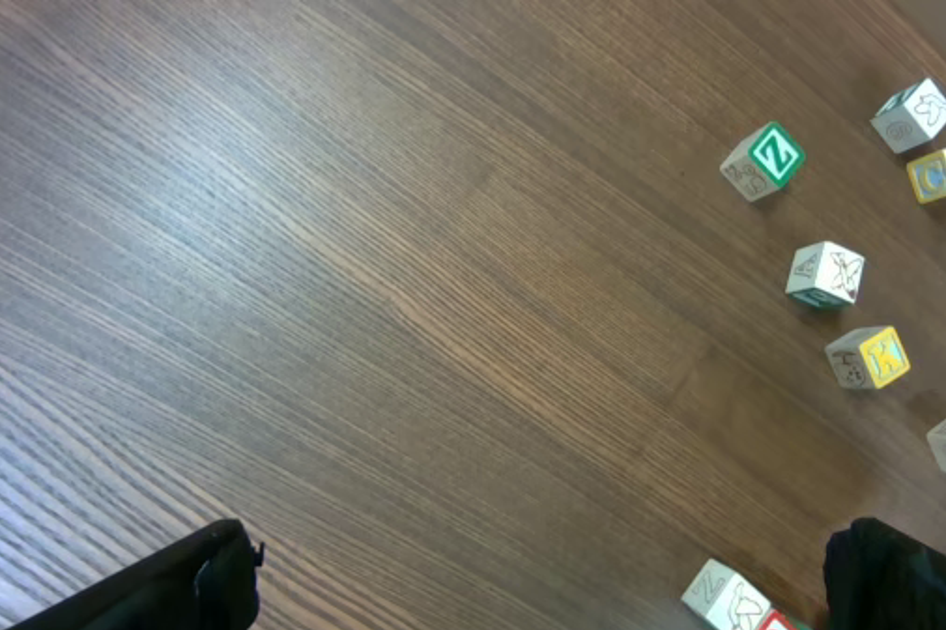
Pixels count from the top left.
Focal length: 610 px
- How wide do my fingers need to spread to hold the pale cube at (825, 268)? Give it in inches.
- Roughly 1.5 in
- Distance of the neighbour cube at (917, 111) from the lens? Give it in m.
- Roughly 0.385 m
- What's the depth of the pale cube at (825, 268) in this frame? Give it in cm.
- Roughly 35.8 cm
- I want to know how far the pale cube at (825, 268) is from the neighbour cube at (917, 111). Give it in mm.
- Roughly 129 mm
